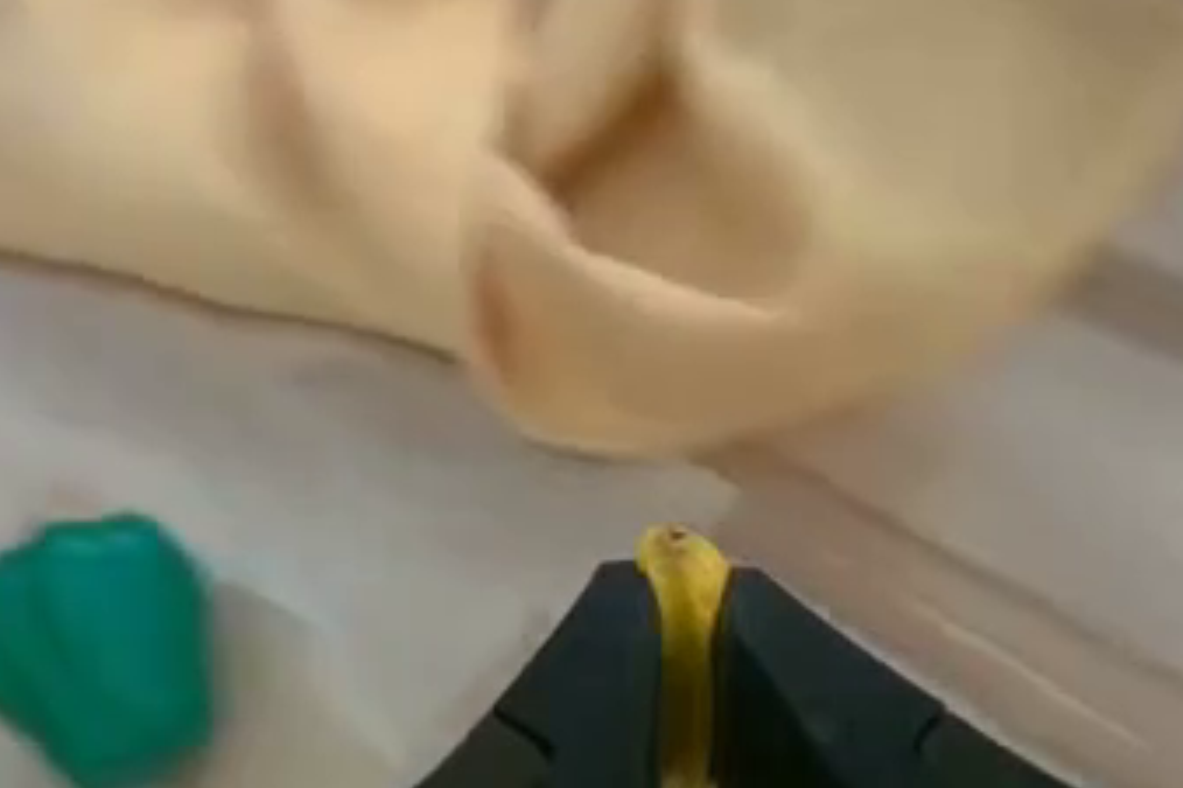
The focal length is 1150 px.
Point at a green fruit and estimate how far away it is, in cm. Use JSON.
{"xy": [89, 653], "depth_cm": 21.9}
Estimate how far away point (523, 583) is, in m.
0.24
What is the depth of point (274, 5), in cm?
26.8
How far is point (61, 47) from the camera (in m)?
0.30
